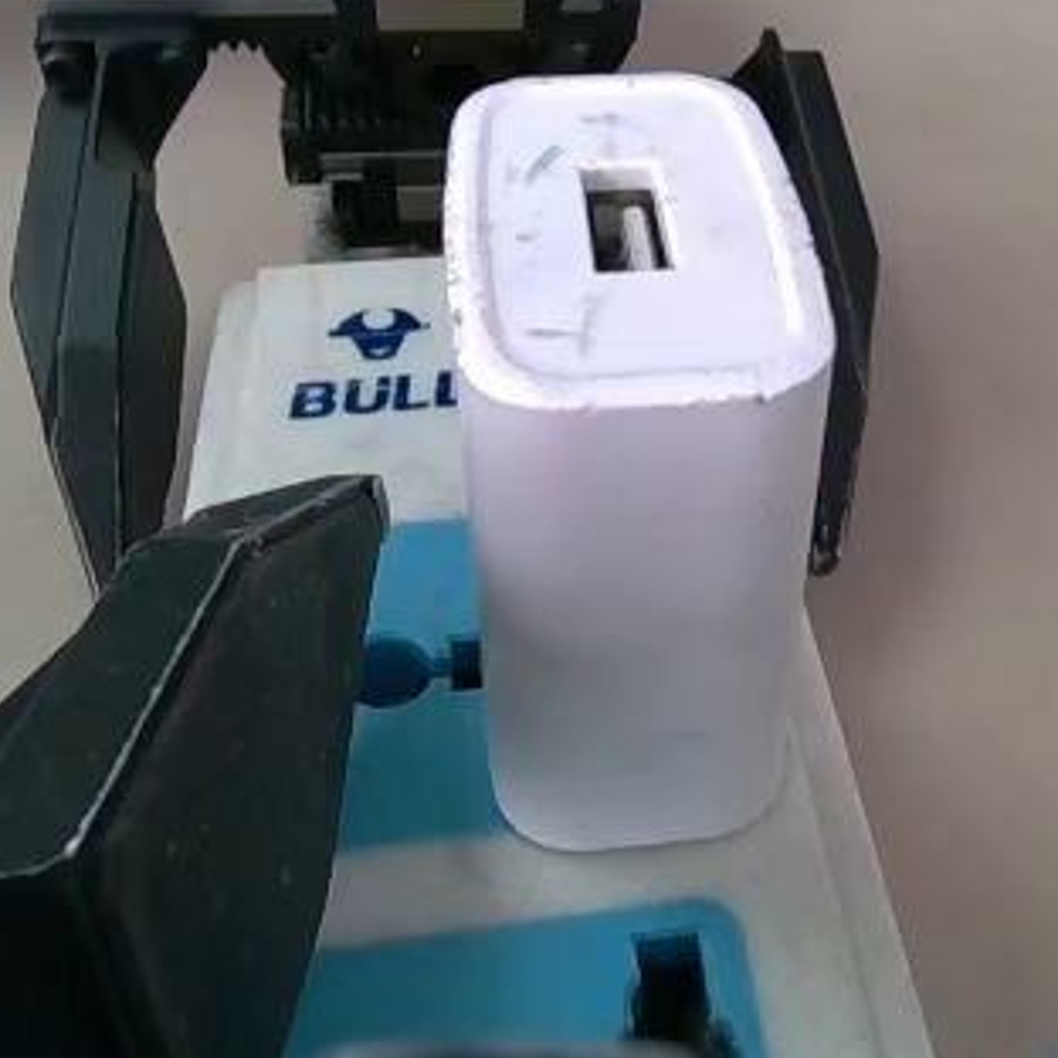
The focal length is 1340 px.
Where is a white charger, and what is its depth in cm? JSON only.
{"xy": [635, 493], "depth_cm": 9.0}
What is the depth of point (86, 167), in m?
0.158
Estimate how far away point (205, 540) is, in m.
0.077
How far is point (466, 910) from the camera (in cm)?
10.0
